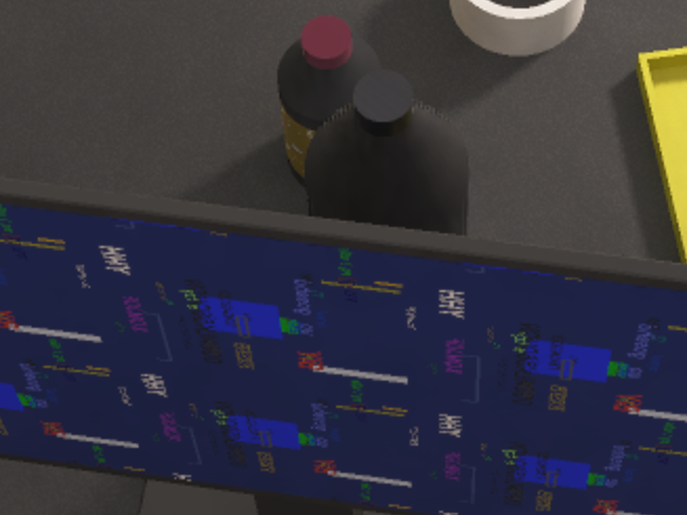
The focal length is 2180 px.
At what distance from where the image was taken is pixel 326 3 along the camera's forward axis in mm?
1478

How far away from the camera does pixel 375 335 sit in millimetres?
945

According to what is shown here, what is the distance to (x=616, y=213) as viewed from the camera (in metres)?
1.403

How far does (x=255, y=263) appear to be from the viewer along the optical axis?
35.28 inches

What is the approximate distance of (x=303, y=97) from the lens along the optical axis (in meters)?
1.317

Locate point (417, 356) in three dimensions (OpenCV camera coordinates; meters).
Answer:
(0.032, 0.043, 0.959)

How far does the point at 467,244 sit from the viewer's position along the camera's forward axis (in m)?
0.858

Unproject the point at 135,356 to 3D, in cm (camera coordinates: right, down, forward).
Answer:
(-9.7, 4.6, 101.4)

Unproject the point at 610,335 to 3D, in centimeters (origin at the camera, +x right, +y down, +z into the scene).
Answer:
(11.0, 3.2, 90.5)

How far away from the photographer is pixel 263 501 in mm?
1213

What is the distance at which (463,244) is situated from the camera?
0.858 metres

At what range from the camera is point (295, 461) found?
1112 millimetres

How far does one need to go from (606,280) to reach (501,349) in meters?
0.092
